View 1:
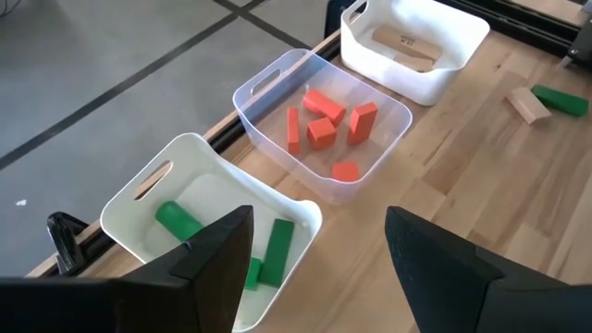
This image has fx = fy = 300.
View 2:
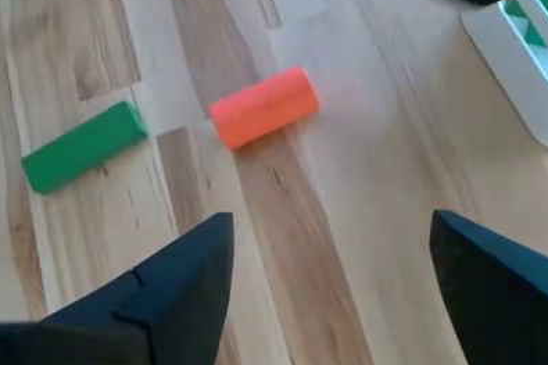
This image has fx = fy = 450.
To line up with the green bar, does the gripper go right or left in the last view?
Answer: Left.
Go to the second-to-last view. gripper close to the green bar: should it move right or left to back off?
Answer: Right.
